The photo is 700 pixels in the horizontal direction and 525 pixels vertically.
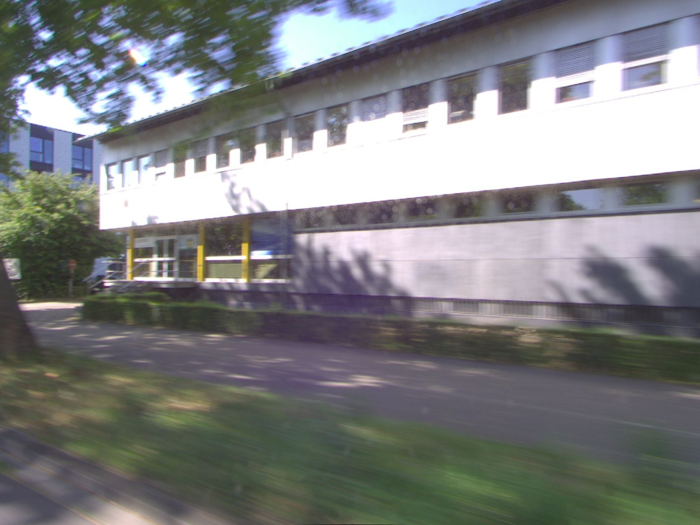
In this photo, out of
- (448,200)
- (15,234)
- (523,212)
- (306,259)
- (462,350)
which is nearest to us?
(462,350)

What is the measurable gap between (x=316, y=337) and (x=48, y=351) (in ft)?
16.6

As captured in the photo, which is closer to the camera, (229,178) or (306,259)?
(306,259)

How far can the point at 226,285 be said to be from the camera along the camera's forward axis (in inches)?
745

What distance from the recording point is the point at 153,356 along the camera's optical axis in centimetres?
809

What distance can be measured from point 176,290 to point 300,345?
13777 millimetres

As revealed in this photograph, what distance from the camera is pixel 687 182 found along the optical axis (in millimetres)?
10239

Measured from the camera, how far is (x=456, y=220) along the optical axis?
1332 cm

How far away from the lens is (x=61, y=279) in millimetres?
28101

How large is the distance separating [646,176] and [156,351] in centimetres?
1192

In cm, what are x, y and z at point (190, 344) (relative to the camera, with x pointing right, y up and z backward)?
(-358, -178, -962)

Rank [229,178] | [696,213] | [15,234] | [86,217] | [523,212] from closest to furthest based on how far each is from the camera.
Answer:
1. [696,213]
2. [523,212]
3. [229,178]
4. [15,234]
5. [86,217]

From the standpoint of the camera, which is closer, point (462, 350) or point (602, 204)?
point (462, 350)

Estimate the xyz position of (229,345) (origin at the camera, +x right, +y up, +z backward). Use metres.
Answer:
(-2.66, -1.77, -9.45)

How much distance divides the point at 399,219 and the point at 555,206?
15.6ft

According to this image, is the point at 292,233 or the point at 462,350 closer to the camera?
the point at 462,350

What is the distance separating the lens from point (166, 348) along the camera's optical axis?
9.22 metres

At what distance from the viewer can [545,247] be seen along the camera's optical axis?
466 inches

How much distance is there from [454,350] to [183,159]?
5687 mm

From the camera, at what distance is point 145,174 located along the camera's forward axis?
25.9 m

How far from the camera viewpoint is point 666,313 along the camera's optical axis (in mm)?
10416

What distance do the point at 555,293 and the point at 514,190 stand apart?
2.95 m

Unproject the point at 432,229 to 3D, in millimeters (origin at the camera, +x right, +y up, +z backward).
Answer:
(2607, 989, -13675)
